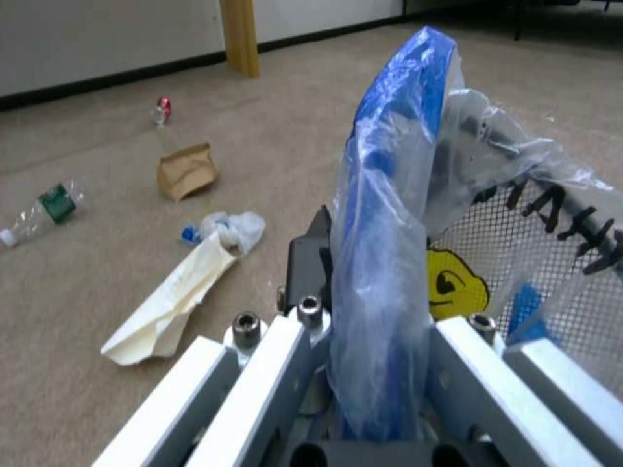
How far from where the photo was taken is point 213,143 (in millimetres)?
1098

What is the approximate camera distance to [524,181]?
0.556 feet

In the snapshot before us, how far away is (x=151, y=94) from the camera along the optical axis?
1577mm

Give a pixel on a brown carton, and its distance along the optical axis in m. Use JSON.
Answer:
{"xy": [186, 170], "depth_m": 0.845}

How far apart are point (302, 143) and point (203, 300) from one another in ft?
1.954

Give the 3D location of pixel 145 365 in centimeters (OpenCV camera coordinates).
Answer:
(-26.4, 15.9, 49.6)

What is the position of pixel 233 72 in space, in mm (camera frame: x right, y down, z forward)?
(-445, -678, 1780)

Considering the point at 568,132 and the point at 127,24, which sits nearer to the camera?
the point at 568,132

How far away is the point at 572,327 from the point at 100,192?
3.461 ft

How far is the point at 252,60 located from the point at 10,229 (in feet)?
3.958

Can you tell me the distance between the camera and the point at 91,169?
3.322ft

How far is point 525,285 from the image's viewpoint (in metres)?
0.189

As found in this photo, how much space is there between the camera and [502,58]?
5.562 ft

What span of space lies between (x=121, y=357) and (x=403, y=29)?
8.320ft

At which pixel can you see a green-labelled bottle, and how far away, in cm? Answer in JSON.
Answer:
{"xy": [45, 211], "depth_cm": 77.5}

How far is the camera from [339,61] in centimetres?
182.3

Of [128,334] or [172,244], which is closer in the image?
[128,334]

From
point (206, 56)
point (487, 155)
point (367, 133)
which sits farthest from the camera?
point (206, 56)

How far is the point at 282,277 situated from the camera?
2.030 ft
